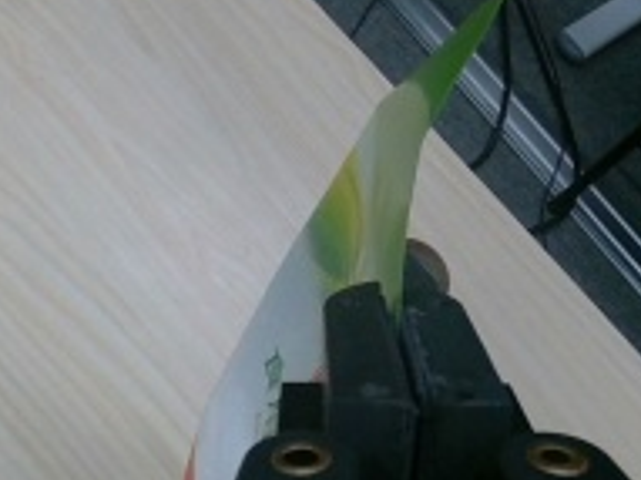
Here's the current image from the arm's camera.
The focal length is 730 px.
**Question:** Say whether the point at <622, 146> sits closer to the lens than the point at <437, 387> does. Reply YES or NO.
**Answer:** NO

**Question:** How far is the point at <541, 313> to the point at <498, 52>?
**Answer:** 102.9 cm

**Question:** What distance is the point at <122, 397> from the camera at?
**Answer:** 37.4 cm

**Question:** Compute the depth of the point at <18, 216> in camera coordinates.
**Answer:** 40.1 cm

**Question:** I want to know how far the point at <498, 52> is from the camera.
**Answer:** 138.0 cm

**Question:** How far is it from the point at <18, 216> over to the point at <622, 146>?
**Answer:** 96.0 cm

